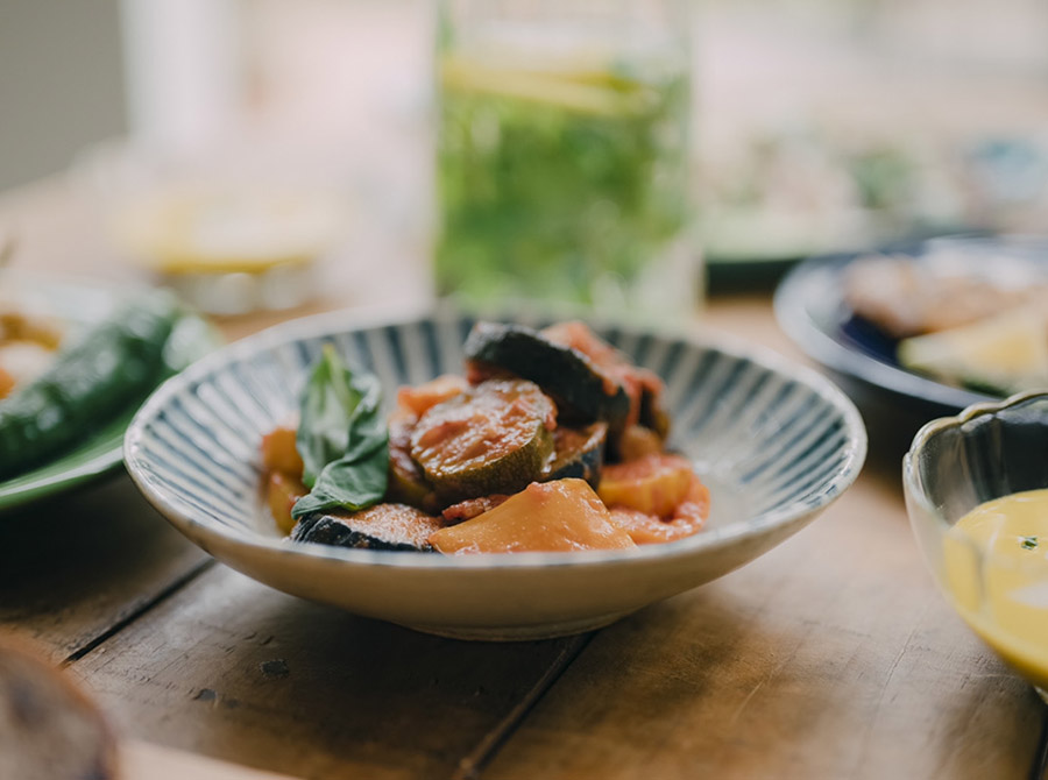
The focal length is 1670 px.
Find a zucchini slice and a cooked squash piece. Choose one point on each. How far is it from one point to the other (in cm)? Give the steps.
Zucchini slice: pixel (550, 371), depth ≈ 46.0 cm
Cooked squash piece: pixel (537, 524), depth ≈ 41.5 cm
Offset across the image ≈ 3.8 cm
Depth offset = 46.0 - 41.5 = 4.5 cm
Straight-line distance = sqrt(offset across the image^2 + depth offset^2) = sqrt(3.8^2 + 4.5^2) = 5.9 cm
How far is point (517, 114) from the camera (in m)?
0.62
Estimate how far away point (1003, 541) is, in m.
0.42
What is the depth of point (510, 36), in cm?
63.5
